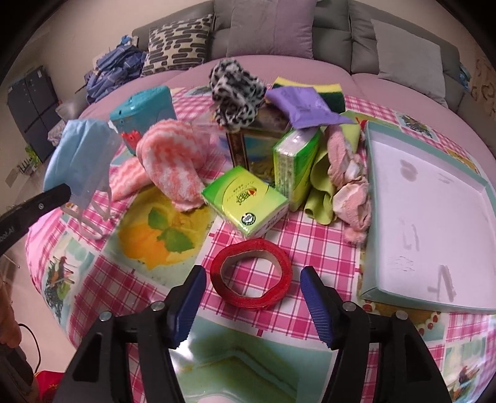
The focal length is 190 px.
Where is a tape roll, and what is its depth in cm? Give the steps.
Pixel: (252, 248)
Edge pixels: (211, 282), (291, 268)
Apparent size = sqrt((291 - 211)**2 + (282 - 268)**2) = 81 px
Real size ~ 5.7 cm
Distance from the camera = focal length * real size / apparent size = 190 * 5.7 / 81 = 13.4 cm
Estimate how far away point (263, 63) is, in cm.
54.3
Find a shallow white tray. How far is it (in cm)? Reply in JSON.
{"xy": [407, 255], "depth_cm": 13.0}
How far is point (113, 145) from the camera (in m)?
0.135
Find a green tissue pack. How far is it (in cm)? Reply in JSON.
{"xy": [295, 151], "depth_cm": 12.3}
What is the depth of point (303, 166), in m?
0.132
